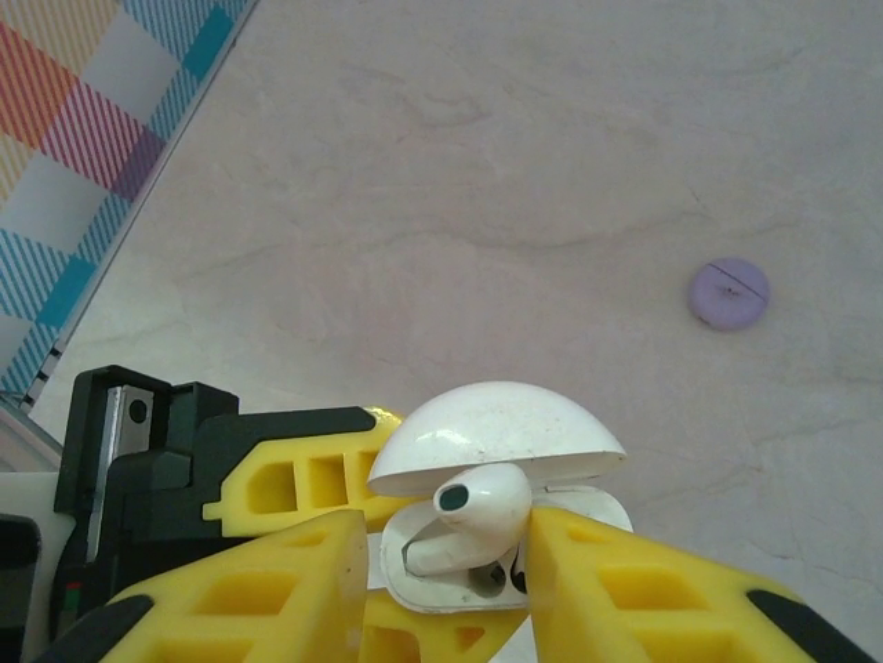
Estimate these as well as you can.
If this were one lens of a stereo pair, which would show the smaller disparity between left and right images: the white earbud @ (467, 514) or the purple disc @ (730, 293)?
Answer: the purple disc
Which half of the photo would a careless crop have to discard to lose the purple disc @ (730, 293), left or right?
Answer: right
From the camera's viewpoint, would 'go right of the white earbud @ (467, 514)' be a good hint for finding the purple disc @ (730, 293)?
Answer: yes
